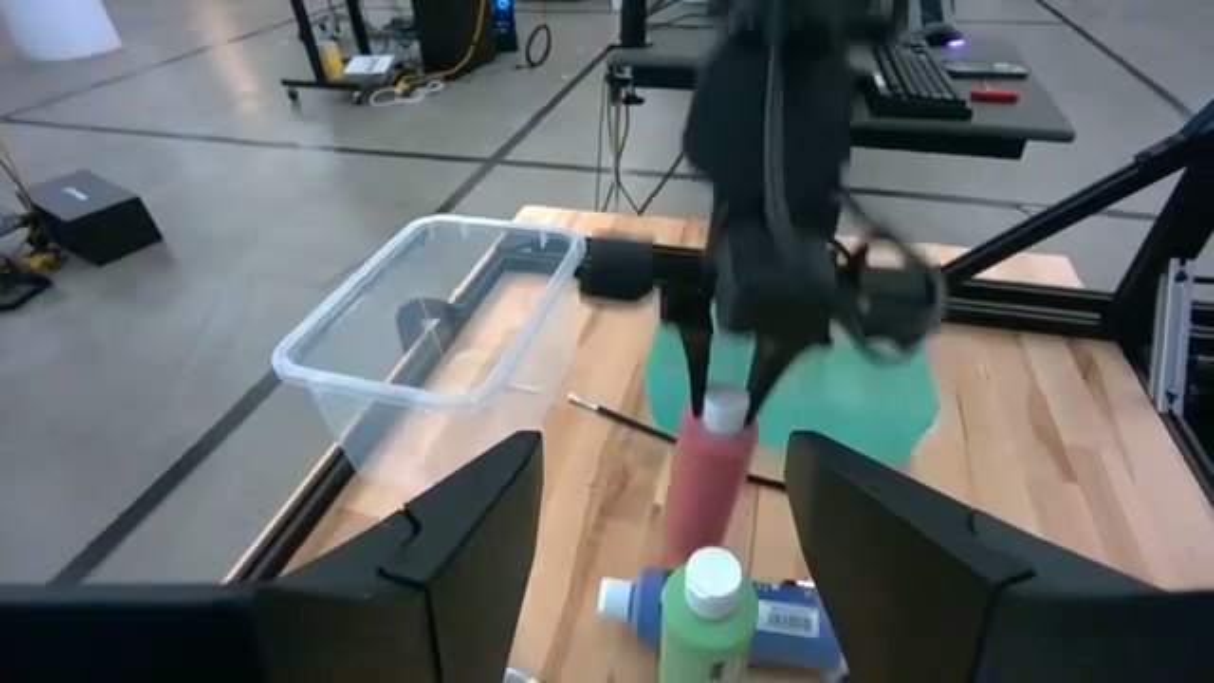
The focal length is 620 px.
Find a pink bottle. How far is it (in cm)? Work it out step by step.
Position in the image: (714, 446)
Edge pixels: (671, 467), (741, 486)
Span in the image = √((741 - 671)² + (486 - 467)²) = 73 px
Actual span ≈ 4.5 cm
Distance from the camera = focal length × actual span / span in the image = 620 × 4.5 / 73 = 38.2 cm
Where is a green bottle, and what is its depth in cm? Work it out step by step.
Position in the image: (710, 600)
Edge pixels: (663, 614), (756, 618)
Span in the image = √((756 - 663)² + (618 - 614)²) = 93 px
Actual span ≈ 4.6 cm
Distance from the camera = focal length × actual span / span in the image = 620 × 4.6 / 93 = 30.7 cm
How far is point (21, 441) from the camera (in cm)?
182.0
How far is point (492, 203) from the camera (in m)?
2.881
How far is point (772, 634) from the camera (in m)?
0.394
